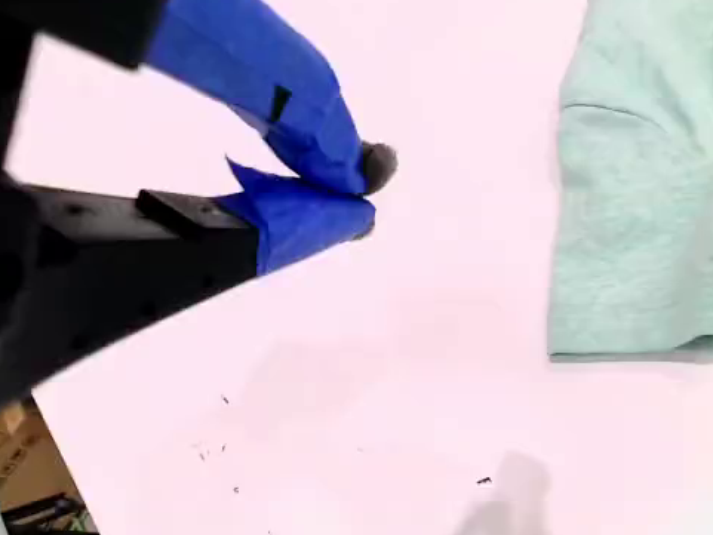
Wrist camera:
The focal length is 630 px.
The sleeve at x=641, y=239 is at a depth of 7 inches.
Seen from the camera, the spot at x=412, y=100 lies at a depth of 10 inches.
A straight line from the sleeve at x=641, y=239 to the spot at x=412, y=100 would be 5 inches long.
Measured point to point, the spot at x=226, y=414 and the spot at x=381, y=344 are 3 inches apart.
